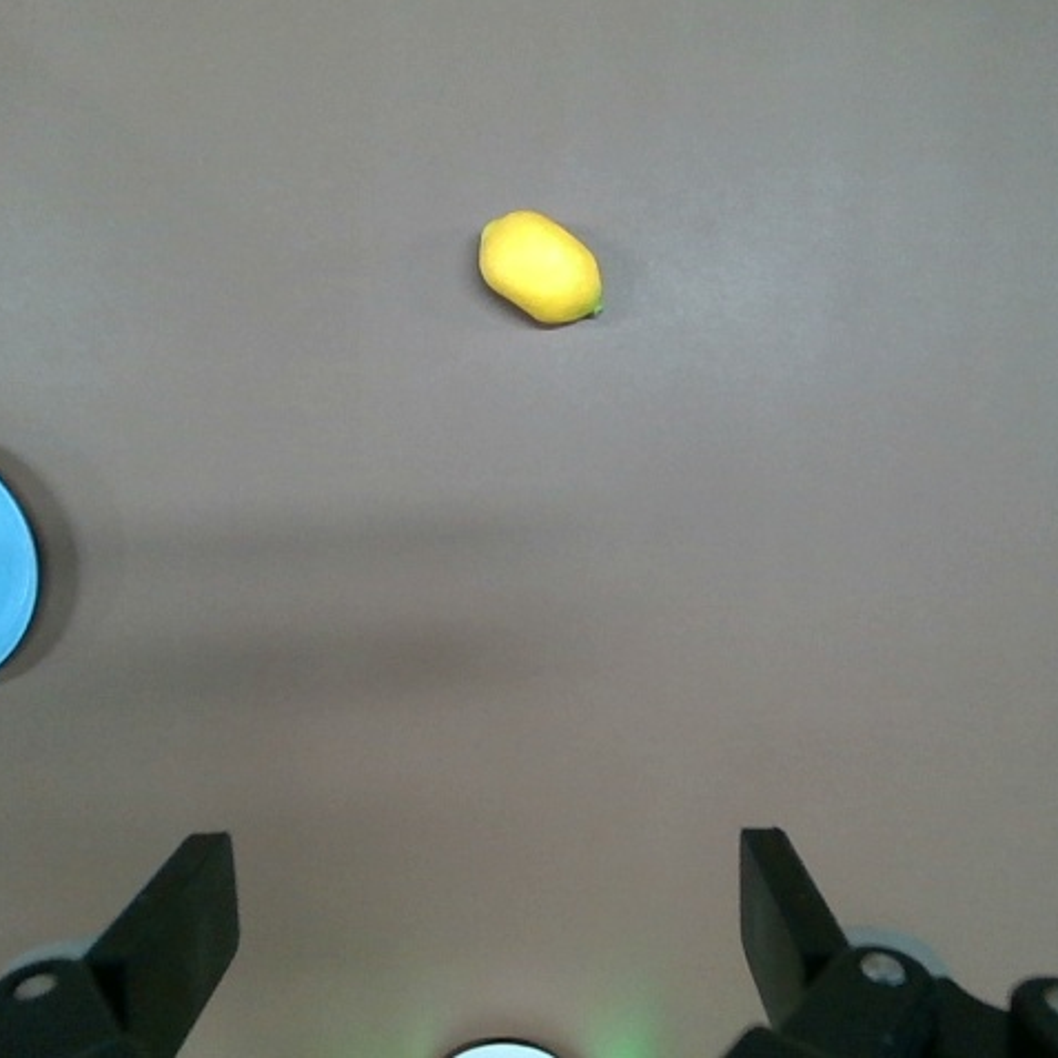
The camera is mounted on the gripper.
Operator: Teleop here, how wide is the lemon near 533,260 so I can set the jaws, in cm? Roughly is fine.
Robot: 6cm.
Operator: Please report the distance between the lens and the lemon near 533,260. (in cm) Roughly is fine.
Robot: 56cm.
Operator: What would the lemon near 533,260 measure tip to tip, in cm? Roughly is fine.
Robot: 9cm.
